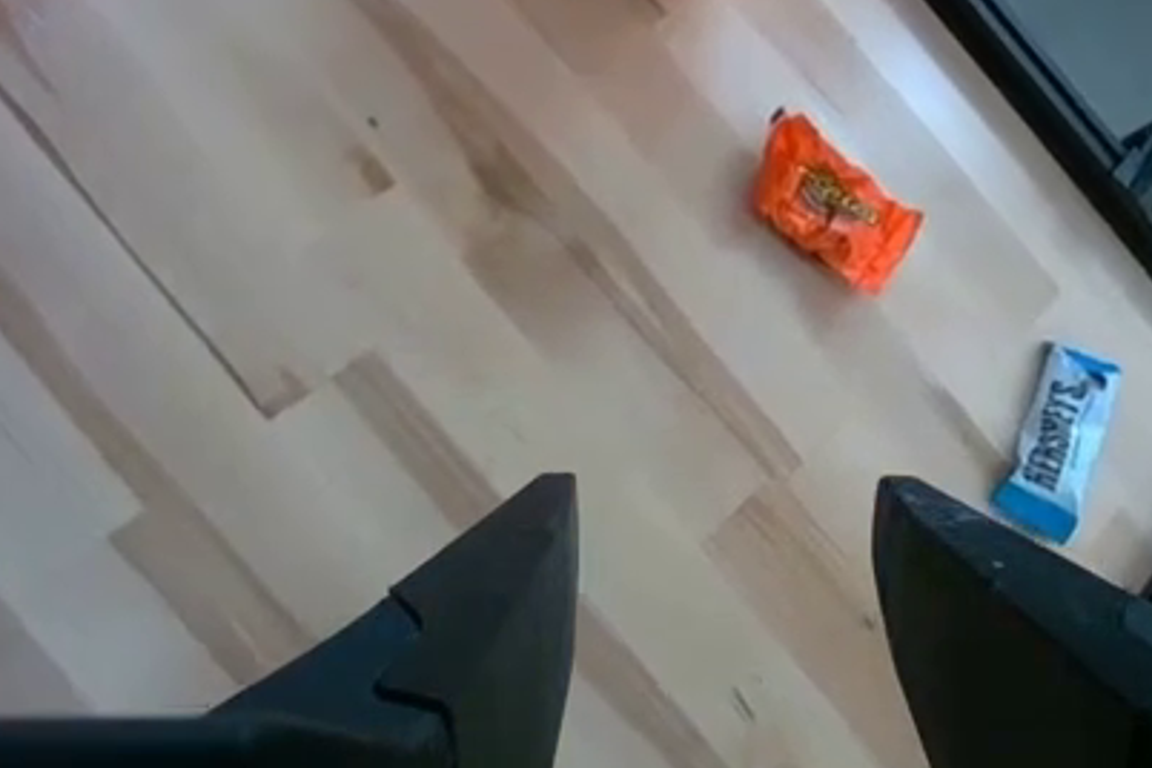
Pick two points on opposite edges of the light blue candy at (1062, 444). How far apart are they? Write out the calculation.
True span ≈ 3.3 cm
Edge pixels: (1021, 430), (1097, 457)
Apparent span = √((1097 − 1021)² + (457 − 430)²) = 81 px
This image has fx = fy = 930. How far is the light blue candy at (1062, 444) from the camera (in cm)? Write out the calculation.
Depth = focal length × true span / apparent span = 930 × 3.3 / 81 = 37.9 cm
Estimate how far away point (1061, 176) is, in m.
0.453
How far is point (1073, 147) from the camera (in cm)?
44.5
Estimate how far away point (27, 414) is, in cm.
28.1
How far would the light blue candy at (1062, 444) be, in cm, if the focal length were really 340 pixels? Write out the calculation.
Depth = focal length × true span / apparent span = 340 × 3.3 / 81 = 13.9 cm
